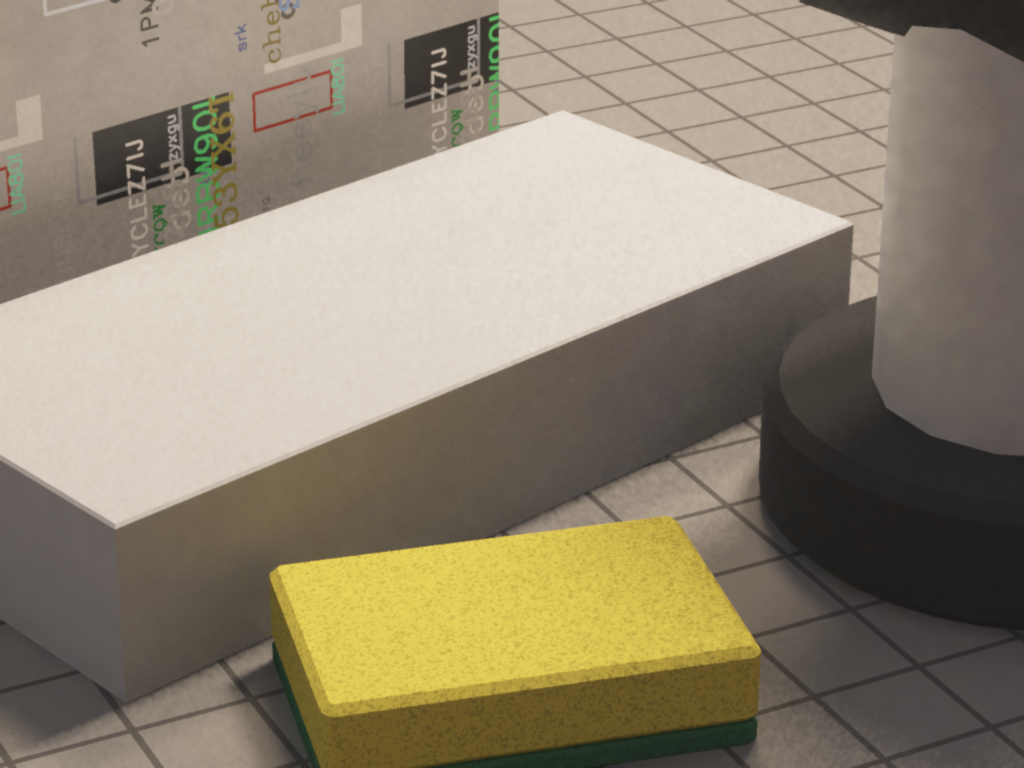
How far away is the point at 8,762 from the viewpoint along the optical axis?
0.666 m

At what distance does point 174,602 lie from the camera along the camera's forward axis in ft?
2.254

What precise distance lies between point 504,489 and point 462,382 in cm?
3.8

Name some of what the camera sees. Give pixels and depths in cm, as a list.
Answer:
- sponge [515, 652]: 66.0 cm

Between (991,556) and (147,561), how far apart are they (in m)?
0.201

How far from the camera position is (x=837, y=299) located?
32.60 inches

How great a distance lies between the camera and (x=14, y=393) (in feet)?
2.378

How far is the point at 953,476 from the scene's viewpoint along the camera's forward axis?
716mm

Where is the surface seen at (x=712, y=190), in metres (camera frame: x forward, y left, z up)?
(0.841, -0.057, 0.055)

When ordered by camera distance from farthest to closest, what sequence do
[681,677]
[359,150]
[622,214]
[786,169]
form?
[786,169], [359,150], [622,214], [681,677]

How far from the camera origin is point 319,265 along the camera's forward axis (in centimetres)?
79.4

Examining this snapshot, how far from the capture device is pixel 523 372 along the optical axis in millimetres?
746

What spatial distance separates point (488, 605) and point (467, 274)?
13.7 centimetres

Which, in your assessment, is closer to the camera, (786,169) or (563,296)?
(563,296)

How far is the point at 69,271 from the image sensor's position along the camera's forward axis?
83.1 centimetres

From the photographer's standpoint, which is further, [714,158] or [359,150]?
[714,158]

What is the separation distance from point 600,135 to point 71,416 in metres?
0.226

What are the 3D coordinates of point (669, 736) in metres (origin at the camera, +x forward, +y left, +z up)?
(0.667, -0.036, -0.080)
